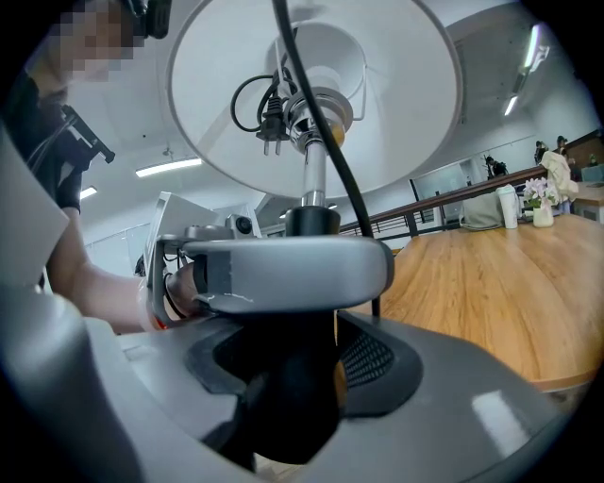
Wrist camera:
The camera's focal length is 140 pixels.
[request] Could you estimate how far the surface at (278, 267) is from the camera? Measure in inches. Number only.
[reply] 2.0
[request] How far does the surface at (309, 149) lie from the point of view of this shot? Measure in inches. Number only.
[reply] 4.1
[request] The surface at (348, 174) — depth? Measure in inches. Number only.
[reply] 3.2
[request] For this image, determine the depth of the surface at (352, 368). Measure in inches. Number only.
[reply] 3.1
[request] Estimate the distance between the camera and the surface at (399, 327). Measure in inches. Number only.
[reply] 2.6
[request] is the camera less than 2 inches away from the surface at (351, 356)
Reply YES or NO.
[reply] NO.
